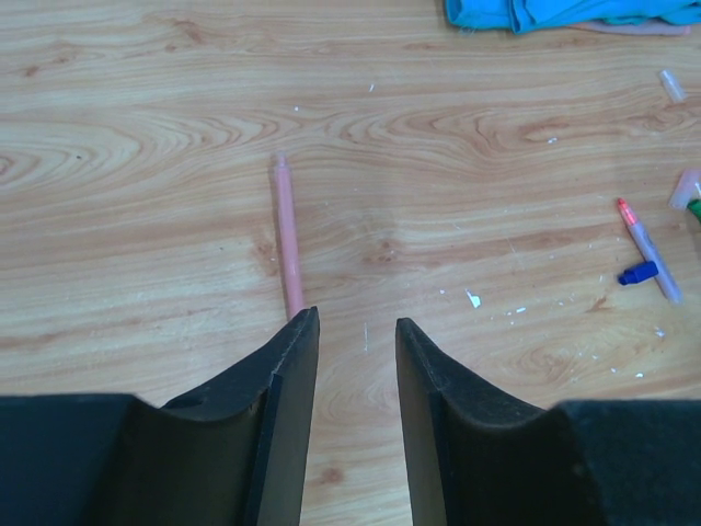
distance camera to the pink pen at 287,236	317 mm
the surface at 288,421-the surface at 230,43 closer to camera	The surface at 288,421
the surface at 538,111 depth	373 mm
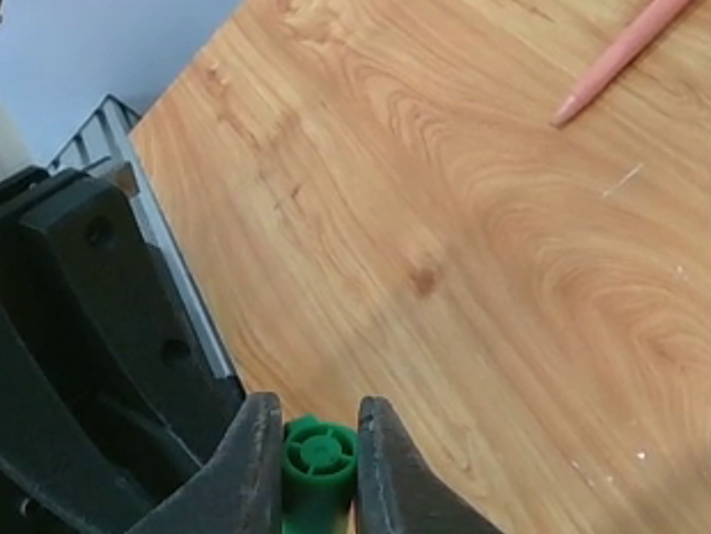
distance camera to the surface at 416,241	454 mm
the surface at 427,1-the surface at 434,294 closer to camera	The surface at 434,294
the surface at 547,413 depth	363 mm
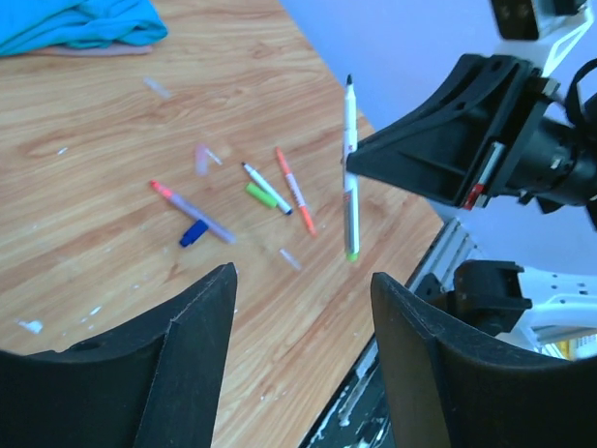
distance camera to the blue cap at 193,233	374 mm
the orange pen at 294,190-the pale purple pen at 196,215 closer to camera	The pale purple pen
the green cap at 260,195 depth	457 mm
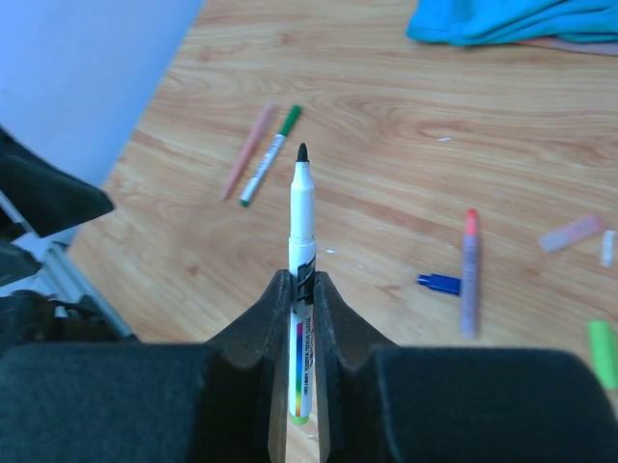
distance camera to the white pen at 302,218	129 mm
the surface at 367,148-the surface at 194,284 closer to camera	The surface at 367,148
the surface at 537,272 depth	274 mm
